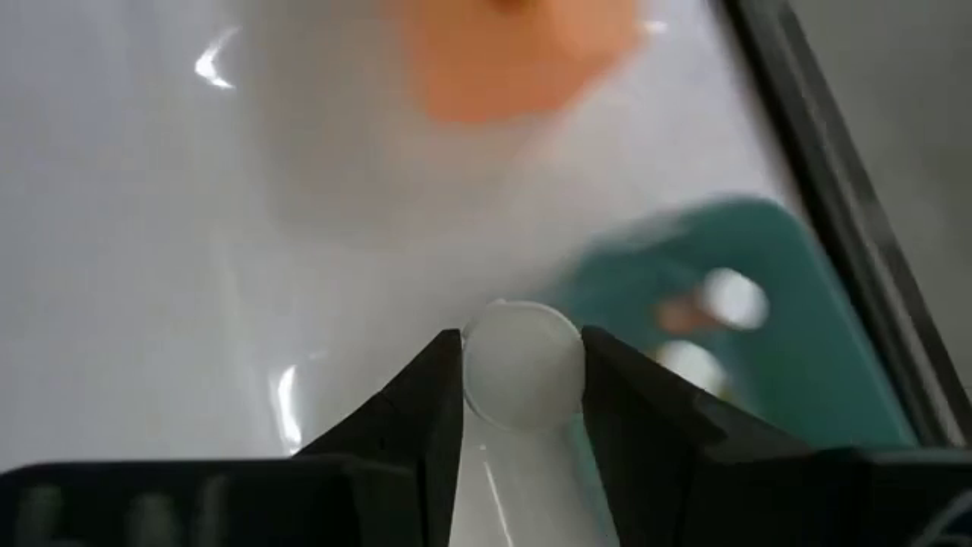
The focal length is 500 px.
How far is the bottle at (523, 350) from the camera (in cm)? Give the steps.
True size: about 2.6 cm
Endpoints: (523, 301), (523, 430)
Apparent size = 430 - 301 = 129 px
Distance = focal length * true size / apparent size = 500 * 2.6 / 129 = 10.1 cm
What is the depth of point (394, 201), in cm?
28.8
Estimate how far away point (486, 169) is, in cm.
30.3
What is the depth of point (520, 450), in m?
0.259
